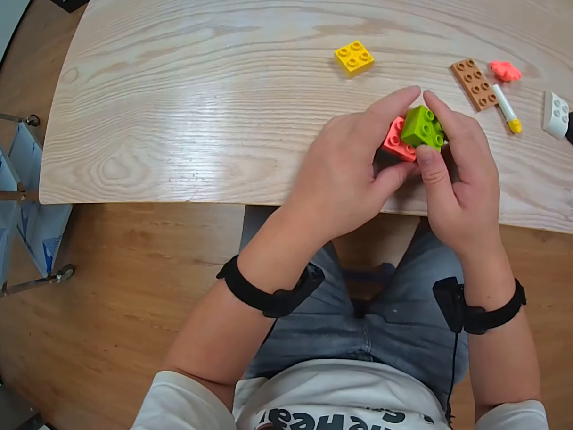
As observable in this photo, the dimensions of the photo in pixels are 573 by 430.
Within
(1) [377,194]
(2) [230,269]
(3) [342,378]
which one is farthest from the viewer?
(3) [342,378]

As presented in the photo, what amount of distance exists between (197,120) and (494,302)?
0.38 metres

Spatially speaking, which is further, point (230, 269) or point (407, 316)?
point (407, 316)

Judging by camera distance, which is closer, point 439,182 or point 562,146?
point 439,182

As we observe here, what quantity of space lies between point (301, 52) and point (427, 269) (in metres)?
0.39

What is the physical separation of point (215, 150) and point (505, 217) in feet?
1.10

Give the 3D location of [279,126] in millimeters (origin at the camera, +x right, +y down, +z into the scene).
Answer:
(-9, -95, 302)

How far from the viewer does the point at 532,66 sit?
0.802 feet

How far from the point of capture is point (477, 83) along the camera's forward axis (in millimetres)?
252

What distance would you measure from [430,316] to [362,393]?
0.643 ft

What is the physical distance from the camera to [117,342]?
45.28 inches

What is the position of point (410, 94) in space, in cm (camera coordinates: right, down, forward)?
(9.6, -9.8, 20.3)

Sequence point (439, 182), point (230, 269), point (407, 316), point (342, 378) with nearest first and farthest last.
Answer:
point (439, 182) → point (230, 269) → point (342, 378) → point (407, 316)

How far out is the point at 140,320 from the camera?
3.554 feet

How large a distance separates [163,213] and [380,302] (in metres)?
0.95

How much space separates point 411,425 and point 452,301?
0.15 metres

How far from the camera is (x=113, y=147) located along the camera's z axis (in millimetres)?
340

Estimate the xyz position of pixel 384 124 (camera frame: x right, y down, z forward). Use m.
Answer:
(0.072, -0.070, 0.204)

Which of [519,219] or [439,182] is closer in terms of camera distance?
[439,182]

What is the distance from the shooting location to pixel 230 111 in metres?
0.31

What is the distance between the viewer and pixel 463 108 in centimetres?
27.0

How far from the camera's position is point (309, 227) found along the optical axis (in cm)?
24.5

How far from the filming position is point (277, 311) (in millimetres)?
285
